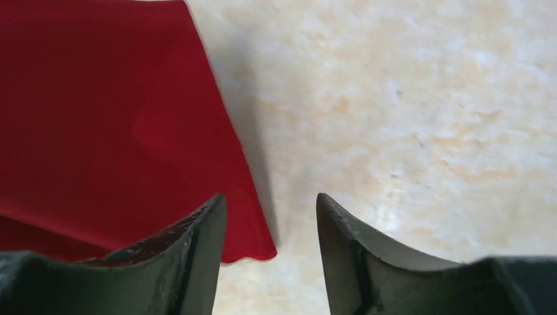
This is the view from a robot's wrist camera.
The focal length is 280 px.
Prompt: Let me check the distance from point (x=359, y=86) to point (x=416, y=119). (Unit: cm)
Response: approx 6.5 centimeters

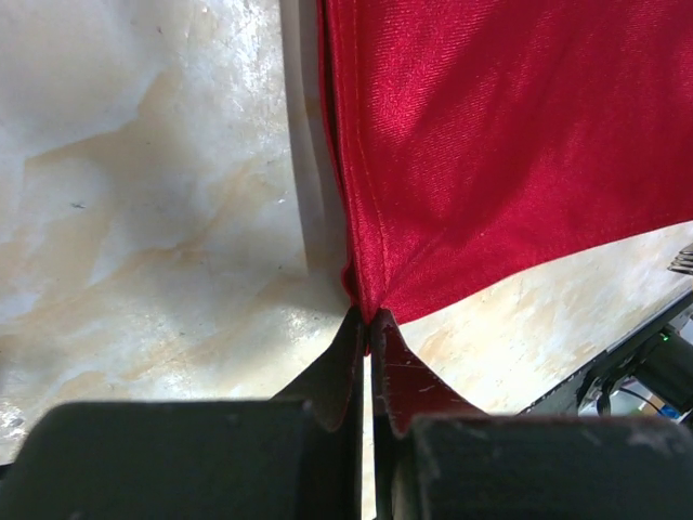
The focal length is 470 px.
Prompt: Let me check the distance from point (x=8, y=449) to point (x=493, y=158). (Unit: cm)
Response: approx 14.8 centimeters

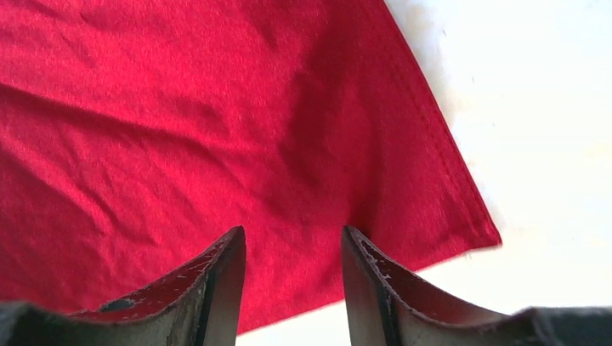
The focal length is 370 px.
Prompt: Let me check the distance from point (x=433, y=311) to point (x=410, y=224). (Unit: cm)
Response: approx 8.1 centimeters

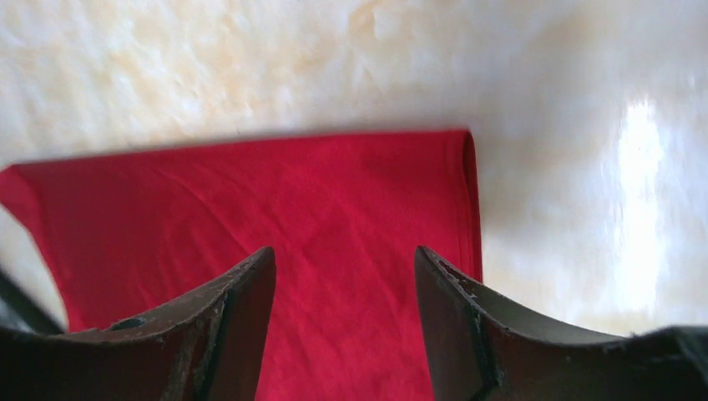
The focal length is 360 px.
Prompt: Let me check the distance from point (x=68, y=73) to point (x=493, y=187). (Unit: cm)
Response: approx 31.6 centimeters

